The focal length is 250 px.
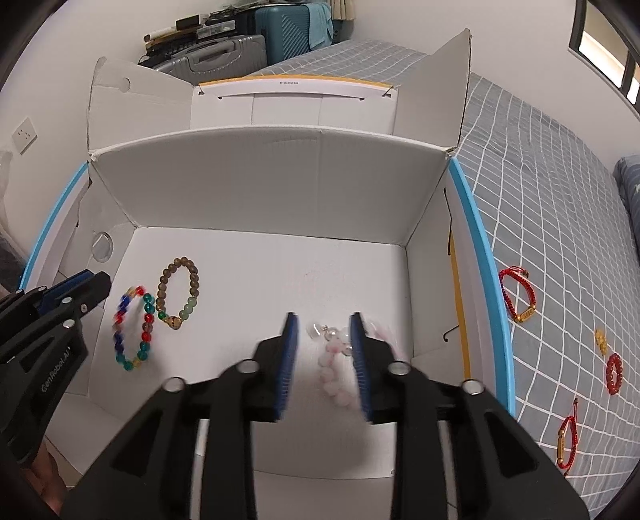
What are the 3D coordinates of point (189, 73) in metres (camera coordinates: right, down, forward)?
(-0.398, -0.542, 0.474)

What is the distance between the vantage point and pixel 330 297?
21.6 centimetres

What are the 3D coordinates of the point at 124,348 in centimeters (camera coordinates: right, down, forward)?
(-20.1, 8.7, 17.2)

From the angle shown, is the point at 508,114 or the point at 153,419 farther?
the point at 508,114

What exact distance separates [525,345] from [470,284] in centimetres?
17.3

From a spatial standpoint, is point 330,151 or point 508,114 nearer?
point 330,151

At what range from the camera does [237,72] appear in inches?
23.87

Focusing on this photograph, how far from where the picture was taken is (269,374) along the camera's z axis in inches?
2.88

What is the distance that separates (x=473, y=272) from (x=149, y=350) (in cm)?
26.4

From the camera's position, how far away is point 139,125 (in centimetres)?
20.9

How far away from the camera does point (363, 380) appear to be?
0.071m

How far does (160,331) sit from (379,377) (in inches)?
8.28

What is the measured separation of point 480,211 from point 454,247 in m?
0.216

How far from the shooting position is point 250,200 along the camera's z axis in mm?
207

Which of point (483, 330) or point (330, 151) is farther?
point (330, 151)

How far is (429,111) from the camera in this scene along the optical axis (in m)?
0.195

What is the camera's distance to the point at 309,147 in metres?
0.159

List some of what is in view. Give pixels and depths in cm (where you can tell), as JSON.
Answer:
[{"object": "grey checked bedspread", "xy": [561, 201]}, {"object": "multicoloured bead bracelet", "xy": [134, 328]}, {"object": "red bead bracelet", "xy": [614, 372]}, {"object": "white cardboard box", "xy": [260, 187], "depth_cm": 19.5}, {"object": "pale pink bead bracelet", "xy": [329, 359]}, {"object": "red cord bracelet", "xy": [517, 296]}]
